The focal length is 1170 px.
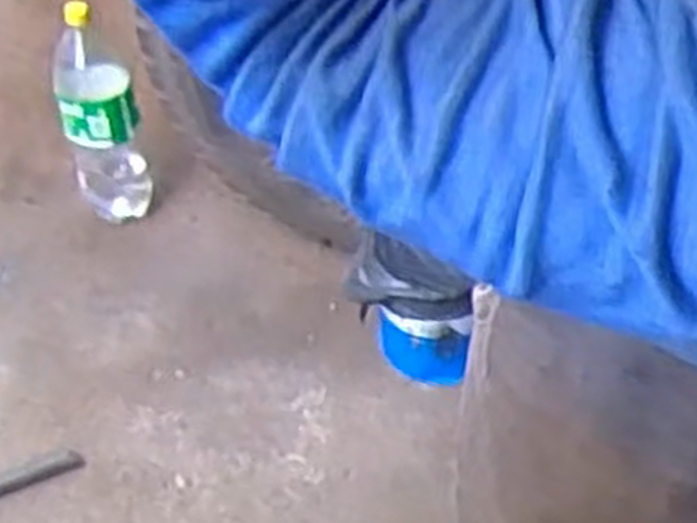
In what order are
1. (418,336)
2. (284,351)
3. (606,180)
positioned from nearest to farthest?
(606,180)
(418,336)
(284,351)

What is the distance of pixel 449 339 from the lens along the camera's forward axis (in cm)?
150.0

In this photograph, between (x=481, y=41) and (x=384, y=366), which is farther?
(x=384, y=366)

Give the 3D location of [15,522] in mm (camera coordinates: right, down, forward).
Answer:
(-394, 310, 1420)

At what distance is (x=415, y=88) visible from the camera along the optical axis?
0.968 ft

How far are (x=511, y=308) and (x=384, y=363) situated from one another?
101.4cm

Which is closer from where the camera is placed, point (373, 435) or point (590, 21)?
point (590, 21)

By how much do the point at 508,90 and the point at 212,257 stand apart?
1539 mm

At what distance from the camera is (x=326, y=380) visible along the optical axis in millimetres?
1598

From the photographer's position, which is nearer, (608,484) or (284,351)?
(608,484)

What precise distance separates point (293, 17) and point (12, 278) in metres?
1.53

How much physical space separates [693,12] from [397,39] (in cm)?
7.3

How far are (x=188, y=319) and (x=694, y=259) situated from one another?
1.47 metres

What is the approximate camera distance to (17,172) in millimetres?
1990

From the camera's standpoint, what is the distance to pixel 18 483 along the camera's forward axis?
1464 mm

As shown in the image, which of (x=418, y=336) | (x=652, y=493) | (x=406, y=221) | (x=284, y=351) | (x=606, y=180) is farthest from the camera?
(x=284, y=351)

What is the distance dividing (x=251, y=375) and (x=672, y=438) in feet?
3.66

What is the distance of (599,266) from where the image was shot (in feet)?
0.97

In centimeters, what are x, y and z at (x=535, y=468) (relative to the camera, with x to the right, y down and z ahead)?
(10.1, 11.2, 62.9)

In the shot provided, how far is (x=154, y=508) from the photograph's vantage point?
57.02 inches

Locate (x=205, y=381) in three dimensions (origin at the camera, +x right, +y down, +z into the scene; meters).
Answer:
(-0.194, 0.164, 1.611)

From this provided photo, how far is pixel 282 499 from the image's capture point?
146.1 centimetres

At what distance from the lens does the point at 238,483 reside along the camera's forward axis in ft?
4.85
